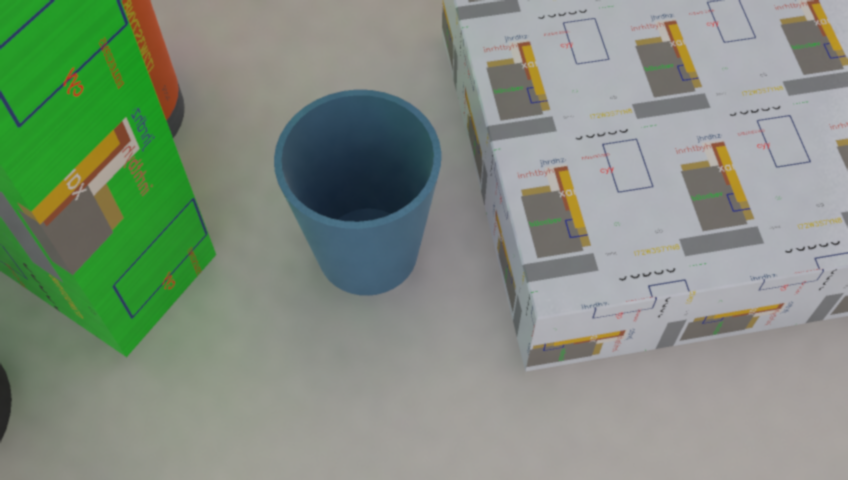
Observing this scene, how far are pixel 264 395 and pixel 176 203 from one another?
8.9cm

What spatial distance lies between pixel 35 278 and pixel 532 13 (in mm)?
245

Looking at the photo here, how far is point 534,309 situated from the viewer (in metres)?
0.393

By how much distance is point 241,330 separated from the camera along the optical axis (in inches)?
17.61

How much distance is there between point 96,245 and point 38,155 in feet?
0.199

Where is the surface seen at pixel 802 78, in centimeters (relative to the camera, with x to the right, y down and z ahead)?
(16.5, -7.0, 44.7)

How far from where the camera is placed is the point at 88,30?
0.314 meters

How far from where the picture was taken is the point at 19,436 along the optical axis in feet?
1.391

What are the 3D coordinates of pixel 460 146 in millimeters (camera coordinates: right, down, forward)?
(18, -45, 495)

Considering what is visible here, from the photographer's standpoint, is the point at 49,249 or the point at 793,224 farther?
the point at 793,224

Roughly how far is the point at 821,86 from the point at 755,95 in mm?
30

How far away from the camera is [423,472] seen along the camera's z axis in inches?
16.37

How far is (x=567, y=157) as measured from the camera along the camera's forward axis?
1.401ft

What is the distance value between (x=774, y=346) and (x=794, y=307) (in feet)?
0.075

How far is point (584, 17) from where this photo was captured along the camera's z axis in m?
0.465

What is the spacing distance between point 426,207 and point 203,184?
0.437 feet

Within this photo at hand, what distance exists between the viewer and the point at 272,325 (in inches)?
17.65

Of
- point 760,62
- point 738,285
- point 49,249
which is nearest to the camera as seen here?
point 49,249

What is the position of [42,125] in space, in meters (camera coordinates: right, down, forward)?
(-0.118, -0.036, 0.318)

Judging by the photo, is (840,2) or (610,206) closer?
(610,206)

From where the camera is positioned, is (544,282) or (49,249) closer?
(49,249)

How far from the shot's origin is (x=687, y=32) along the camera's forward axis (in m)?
0.460

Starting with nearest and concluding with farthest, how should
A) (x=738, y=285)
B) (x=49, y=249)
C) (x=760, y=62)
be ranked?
(x=49, y=249)
(x=738, y=285)
(x=760, y=62)
